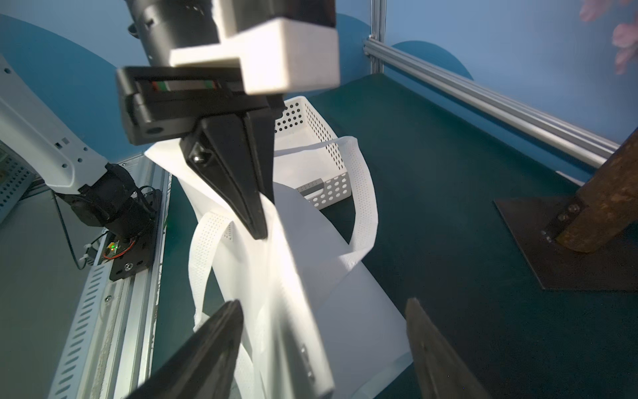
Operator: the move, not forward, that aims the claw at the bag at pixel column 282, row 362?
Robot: 2.3 centimetres to the left; 3.2 centimetres down
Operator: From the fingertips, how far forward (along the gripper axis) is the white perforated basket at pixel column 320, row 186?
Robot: approximately 27.2 centimetres
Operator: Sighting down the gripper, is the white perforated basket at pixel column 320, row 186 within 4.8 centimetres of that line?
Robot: no
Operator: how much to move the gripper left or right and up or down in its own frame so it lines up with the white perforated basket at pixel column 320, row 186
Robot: 0.5 centimetres to the left; 7.4 centimetres down
